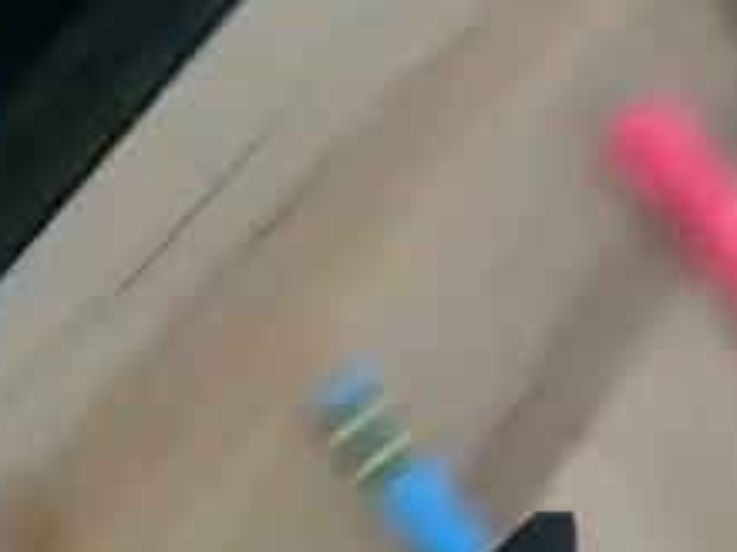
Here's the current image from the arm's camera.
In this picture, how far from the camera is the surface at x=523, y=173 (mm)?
182
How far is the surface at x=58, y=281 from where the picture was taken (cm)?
18.7
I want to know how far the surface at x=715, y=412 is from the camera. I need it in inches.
6.4
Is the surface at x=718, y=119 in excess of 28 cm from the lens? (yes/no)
no
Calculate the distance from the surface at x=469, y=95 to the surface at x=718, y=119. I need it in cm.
4.2
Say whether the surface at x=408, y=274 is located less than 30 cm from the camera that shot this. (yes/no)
yes
